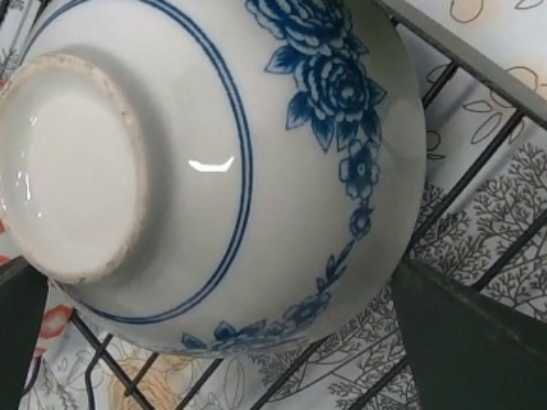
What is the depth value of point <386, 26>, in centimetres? 13.0 centimetres.
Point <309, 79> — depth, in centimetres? 10.7 centimetres.
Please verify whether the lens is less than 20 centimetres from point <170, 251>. Yes.
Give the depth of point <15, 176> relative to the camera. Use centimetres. 11.7 centimetres.
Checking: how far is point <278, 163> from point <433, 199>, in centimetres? 7.6 centimetres.
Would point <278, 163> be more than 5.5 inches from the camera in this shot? No.
